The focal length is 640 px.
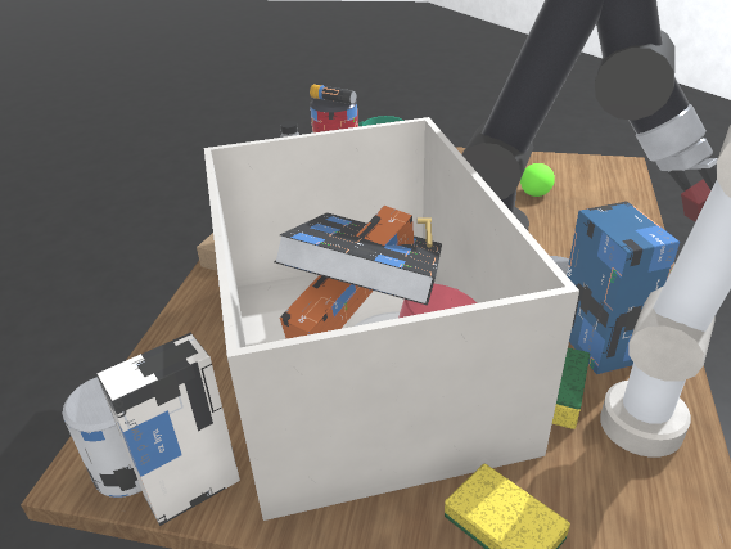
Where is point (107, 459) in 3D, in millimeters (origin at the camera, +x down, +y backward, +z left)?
(179, -616, 250)

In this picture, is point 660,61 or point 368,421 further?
point 660,61

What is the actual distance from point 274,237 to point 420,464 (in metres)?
0.40

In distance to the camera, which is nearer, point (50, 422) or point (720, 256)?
point (720, 256)

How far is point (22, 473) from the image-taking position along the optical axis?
149.6 cm

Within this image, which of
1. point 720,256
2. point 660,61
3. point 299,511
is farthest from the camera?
point 660,61

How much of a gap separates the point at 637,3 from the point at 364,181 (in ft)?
1.28

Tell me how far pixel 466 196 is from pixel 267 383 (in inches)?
13.93

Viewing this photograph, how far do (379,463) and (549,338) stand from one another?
0.659 feet

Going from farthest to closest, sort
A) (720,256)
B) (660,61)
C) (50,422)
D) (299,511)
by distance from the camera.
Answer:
(50,422) → (660,61) → (299,511) → (720,256)

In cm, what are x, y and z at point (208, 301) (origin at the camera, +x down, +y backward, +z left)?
(3.9, -91.8, 22.5)

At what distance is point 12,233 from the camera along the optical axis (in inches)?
93.89

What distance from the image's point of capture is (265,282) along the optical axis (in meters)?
0.95

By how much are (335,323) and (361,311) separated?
149 mm

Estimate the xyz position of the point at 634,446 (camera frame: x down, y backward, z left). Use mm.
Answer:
(179, -672, -279)

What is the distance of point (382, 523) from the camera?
0.62m

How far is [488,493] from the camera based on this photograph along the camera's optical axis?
2.032 feet

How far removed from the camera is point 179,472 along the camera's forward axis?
60.8 centimetres

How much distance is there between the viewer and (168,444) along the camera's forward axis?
0.58 metres

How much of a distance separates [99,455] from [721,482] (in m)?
0.61

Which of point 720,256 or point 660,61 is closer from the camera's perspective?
point 720,256

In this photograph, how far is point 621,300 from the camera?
2.336 ft

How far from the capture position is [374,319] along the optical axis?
79.1cm
